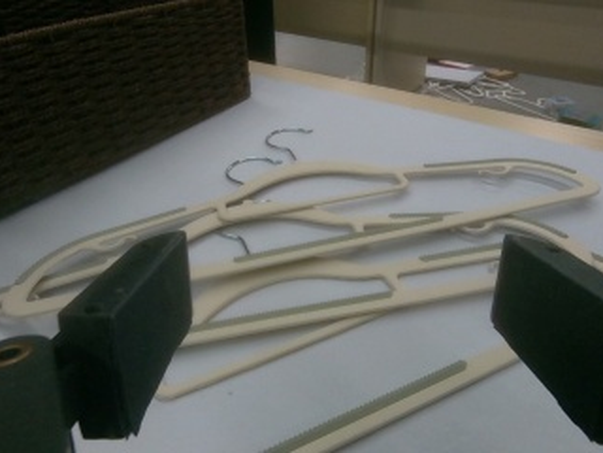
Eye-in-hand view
From the surface at (25,59), how far is the ribbed bar at (377,401)? [cm] Just the number. Not visible? Then just say "skip".
34.1

The surface at (317,233) vs the surface at (172,176): is the first one farther from the camera?
no

